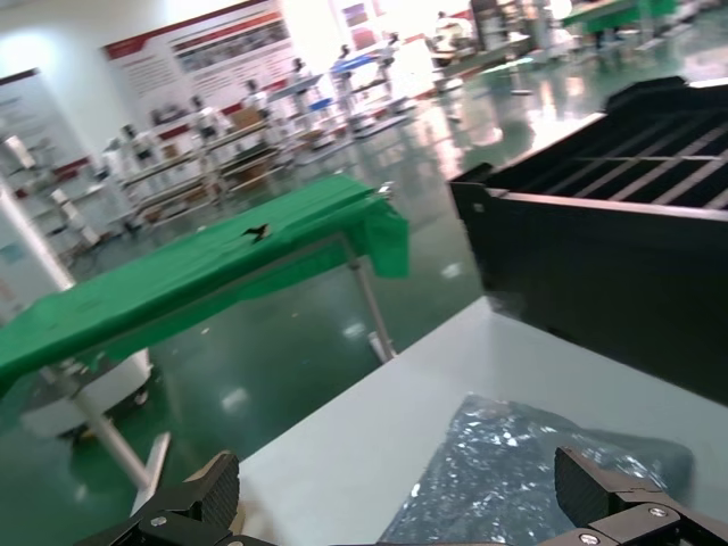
### What's the camera's distance to the surface at (590, 146)?
Approximately 53 cm.

### Work out how far the surface at (36, 523) is from the camera's viewpoint.
Approximately 167 cm.

### How much farther from the camera is the surface at (96, 486) than the surface at (545, 311)?
Approximately 128 cm.

### When you look at this picture and think about how far things are from the camera, which would you say is nearer, the surface at (342, 382) or the surface at (545, 238)?
The surface at (545, 238).

### From this vantage point, how far off is the surface at (464, 411)?
Approximately 41 cm.

